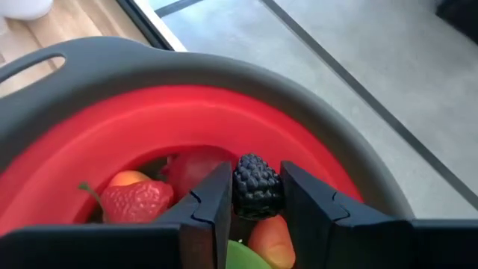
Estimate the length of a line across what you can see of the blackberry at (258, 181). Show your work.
True size ≈ 2.6 cm
Endpoints: (258, 156), (258, 220)
Size in pixels = 220 - 156 = 64 px
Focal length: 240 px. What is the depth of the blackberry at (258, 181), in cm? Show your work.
Distance from the camera = focal length · true size / size in pixels = 240 · 2.6 / 64 = 9.8 cm
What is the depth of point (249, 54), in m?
1.482
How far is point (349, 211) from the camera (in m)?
0.062
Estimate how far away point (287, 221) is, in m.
0.092
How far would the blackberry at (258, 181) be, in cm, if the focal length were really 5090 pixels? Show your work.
Distance from the camera = focal length · true size / size in pixels = 5090 · 2.6 / 64 = 206.8 cm
